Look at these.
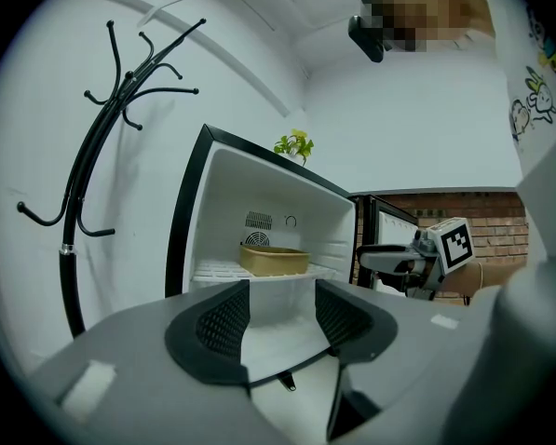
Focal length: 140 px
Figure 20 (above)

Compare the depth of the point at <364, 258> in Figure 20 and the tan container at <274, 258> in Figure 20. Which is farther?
The tan container at <274, 258> in Figure 20.

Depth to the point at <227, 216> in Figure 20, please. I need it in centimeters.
Roughly 38 centimeters.

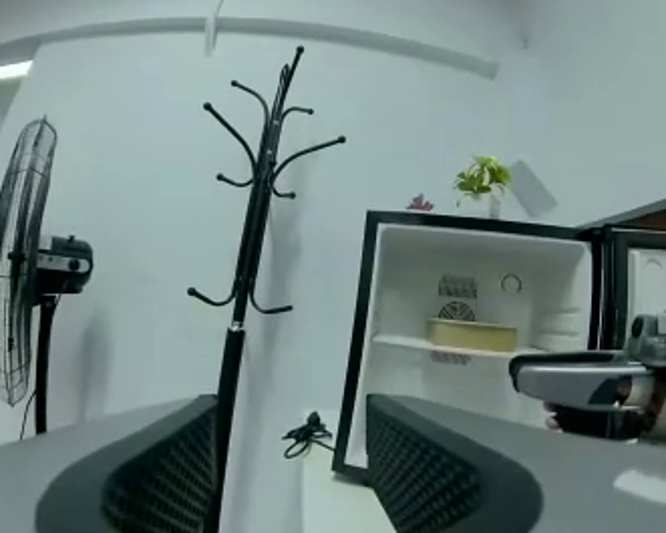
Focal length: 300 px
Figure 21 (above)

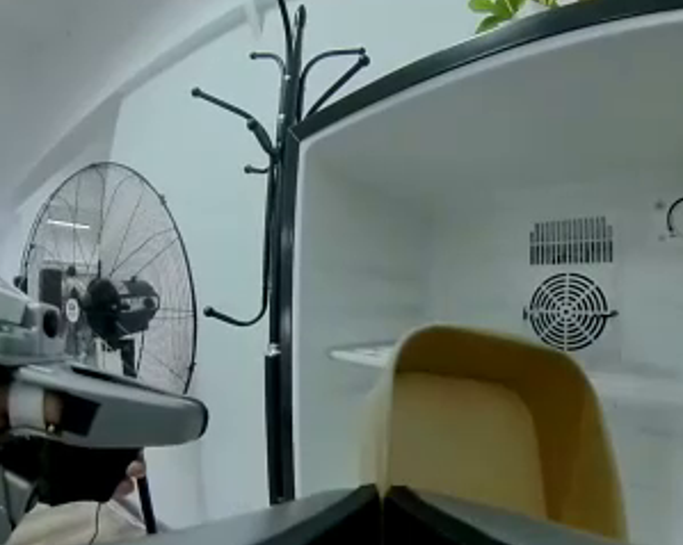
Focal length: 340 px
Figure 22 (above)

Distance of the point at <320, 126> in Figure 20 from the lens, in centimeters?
Roughly 102 centimeters.

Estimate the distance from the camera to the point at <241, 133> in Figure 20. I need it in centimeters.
Roughly 73 centimeters.

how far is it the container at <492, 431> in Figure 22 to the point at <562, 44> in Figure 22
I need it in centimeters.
Roughly 21 centimeters.

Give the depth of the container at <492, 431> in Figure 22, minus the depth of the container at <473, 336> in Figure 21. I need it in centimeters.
-37 centimeters.

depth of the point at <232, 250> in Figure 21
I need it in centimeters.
Roughly 94 centimeters.

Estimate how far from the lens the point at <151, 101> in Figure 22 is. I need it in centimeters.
Roughly 146 centimeters.

